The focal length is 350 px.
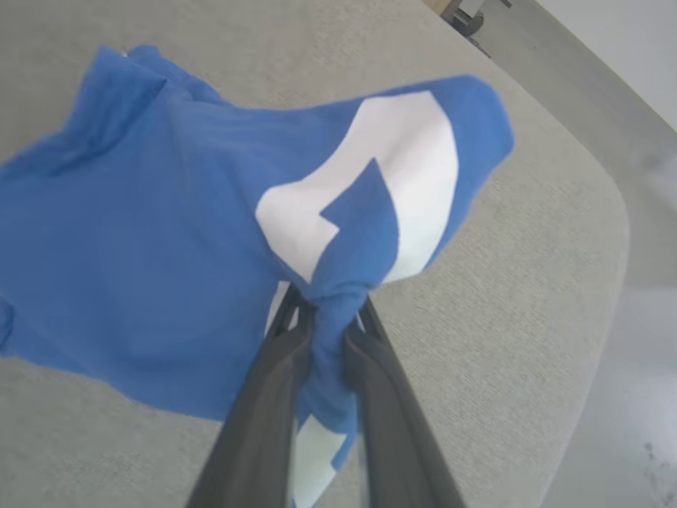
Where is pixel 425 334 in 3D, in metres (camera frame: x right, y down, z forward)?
(0.060, 0.056, 0.246)

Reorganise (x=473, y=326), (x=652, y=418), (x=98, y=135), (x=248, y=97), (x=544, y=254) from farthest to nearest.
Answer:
(x=652, y=418), (x=544, y=254), (x=473, y=326), (x=248, y=97), (x=98, y=135)

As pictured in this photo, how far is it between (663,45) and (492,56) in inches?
13.37

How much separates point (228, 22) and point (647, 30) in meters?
0.940

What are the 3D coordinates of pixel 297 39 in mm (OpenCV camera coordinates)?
(-31, -160, 256)

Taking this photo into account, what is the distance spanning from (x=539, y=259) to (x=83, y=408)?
337 millimetres

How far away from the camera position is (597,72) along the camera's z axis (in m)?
0.871

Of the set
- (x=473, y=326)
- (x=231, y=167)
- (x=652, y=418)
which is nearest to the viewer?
(x=231, y=167)

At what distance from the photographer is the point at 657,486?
85.0 centimetres

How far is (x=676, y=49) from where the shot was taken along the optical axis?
29.26 inches

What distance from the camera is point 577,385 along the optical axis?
0.961 feet

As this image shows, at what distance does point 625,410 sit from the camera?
2.853 ft

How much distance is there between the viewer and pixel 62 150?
15.9 cm

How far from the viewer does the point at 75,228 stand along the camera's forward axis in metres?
0.150

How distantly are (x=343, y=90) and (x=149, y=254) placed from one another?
18.9 centimetres

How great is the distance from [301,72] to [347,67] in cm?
3.8

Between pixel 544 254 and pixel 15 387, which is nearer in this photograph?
pixel 15 387

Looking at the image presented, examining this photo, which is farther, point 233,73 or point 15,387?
point 233,73

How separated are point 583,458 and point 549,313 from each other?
76.6cm

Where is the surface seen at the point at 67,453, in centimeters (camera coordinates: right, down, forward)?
(-15.1, 11.2, 18.0)

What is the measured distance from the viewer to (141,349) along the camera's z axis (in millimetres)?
138

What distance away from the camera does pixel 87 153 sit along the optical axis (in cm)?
16.2

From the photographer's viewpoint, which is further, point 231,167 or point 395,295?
point 395,295
